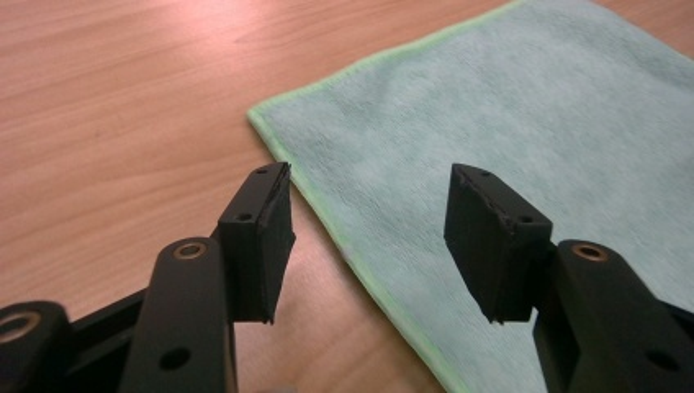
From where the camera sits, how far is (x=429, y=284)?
0.14 m

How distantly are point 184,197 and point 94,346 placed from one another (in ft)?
0.30

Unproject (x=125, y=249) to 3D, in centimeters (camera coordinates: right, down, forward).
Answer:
(-8.5, 2.1, 13.6)

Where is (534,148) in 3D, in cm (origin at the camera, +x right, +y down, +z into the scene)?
(9.6, -2.4, 17.9)

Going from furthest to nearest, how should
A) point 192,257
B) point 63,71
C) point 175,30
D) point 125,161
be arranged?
point 175,30, point 63,71, point 125,161, point 192,257

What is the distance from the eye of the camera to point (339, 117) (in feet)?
0.58

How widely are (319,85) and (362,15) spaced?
0.07m

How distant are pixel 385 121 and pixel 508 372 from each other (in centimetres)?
12.0

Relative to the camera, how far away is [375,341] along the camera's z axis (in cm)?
12.9

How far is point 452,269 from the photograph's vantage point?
0.14m

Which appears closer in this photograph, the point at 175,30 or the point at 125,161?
the point at 125,161

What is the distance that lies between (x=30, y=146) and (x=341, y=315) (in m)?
0.15

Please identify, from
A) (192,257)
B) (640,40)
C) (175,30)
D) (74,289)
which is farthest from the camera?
(640,40)

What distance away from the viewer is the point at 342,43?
203 millimetres

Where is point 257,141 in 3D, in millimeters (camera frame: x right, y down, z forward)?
(-41, -25, 166)

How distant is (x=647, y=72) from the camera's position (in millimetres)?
217

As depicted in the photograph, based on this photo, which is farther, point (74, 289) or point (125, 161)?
point (125, 161)

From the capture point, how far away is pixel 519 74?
0.20 m

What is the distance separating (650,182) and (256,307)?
201 mm

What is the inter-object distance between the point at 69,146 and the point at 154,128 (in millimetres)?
36

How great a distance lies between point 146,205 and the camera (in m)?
0.15

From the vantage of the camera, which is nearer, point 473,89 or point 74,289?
point 74,289

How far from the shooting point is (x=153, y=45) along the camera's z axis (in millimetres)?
188
